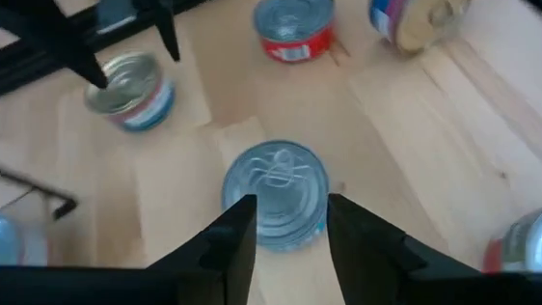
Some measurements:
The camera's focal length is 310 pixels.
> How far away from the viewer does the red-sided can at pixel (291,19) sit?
Roughly 32.3 cm from the viewpoint.
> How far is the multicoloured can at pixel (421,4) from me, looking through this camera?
Looks like 26.0 cm.
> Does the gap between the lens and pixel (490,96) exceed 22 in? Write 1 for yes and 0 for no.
0
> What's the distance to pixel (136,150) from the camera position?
I'd estimate 33.0 cm.
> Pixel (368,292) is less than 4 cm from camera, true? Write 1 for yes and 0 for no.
0
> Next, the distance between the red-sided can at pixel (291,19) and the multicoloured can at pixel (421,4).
approx 12.2 cm
